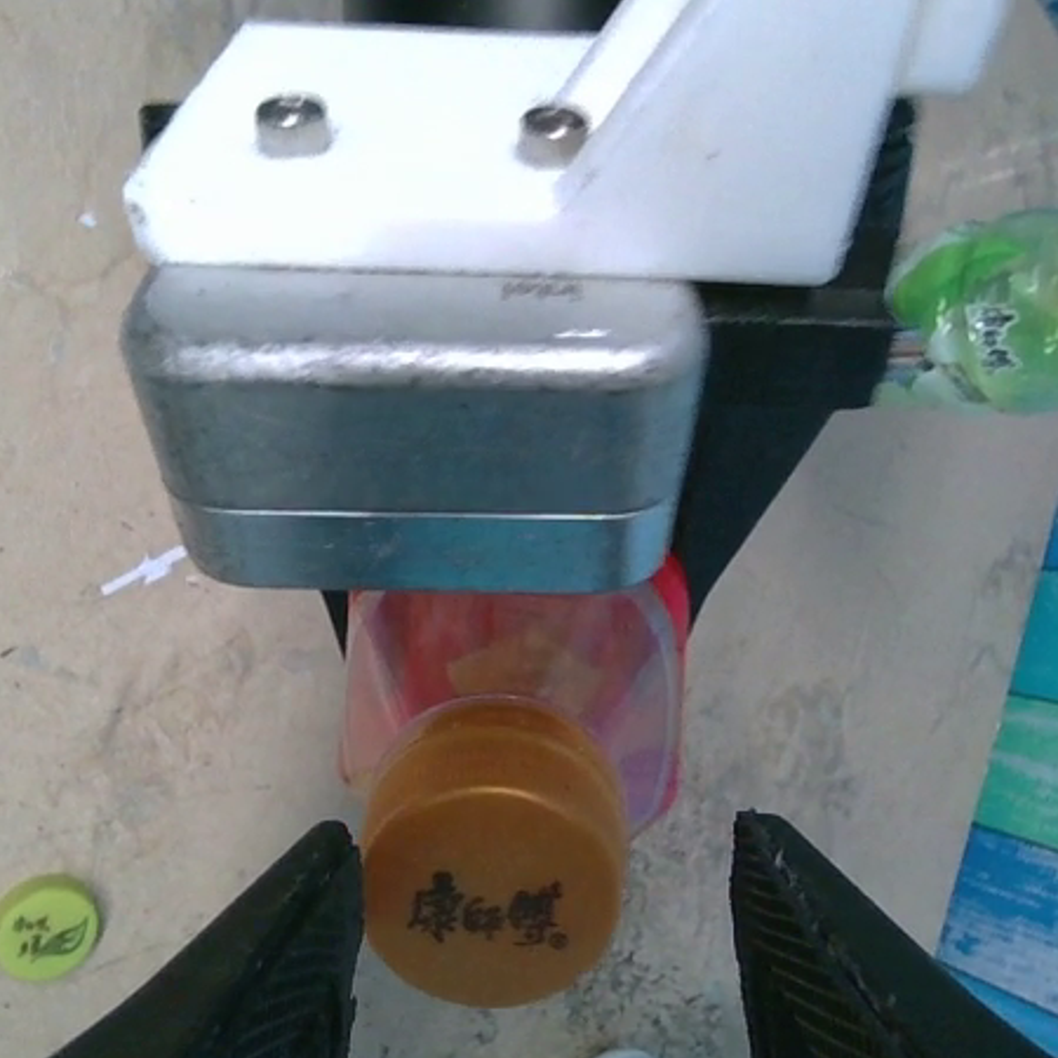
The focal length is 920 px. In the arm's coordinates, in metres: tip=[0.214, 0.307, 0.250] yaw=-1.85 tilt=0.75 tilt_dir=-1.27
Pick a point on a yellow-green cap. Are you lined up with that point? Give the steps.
Yellow-green cap: pixel (48, 922)
Going straight down, the gripper lands at: (550, 865)
Gap right in the image ≈ -0.019 m
Gap up in the image ≈ -0.098 m
Image right, in the arm's axes = (cos(yaw), sin(yaw)) = (cos(-1.85), sin(-1.85)) = (-0.276, -0.961)
Image up, in the arm's axes = (-sin(yaw), cos(yaw)) = (0.961, -0.276)
Move = gap right × image right + gap up × image up = -0.019 × (-0.276, -0.961) + (-0.098) × (0.961, -0.276) = (-0.089, 0.045) m
Target = tip + move = (0.214, 0.307) + (-0.089, 0.045) = (0.125, 0.352) m
Distance to move = √((-0.089)² + 0.045²) = 0.100 m
Lined up (within 0.02 m)? 0.100 ≥ 0.02, so no
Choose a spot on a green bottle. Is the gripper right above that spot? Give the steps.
Green bottle: pixel (1030, 309)
Going straight down, the gripper lands at: (550, 865)
Gap right in the image ≈ 0.241 m
Gap up in the image ≈ 0.087 m
Image right, in the arm's axes = (cos(yaw), sin(yaw)) = (cos(-1.85), sin(-1.85)) = (-0.276, -0.961)
Image up, in the arm's axes = (-sin(yaw), cos(yaw)) = (0.961, -0.276)
Move = gap right × image right + gap up × image up = 0.241 × (-0.276, -0.961) + 0.087 × (0.961, -0.276) = (0.017, -0.256) m
Target = tip + move = (0.214, 0.307) + (0.017, -0.256) = (0.231, 0.051) m
Distance to move = √(0.017² + (-0.256)²) = 0.257 m
Lined up (within 0.02 m)? 0.257 ≥ 0.02, so no
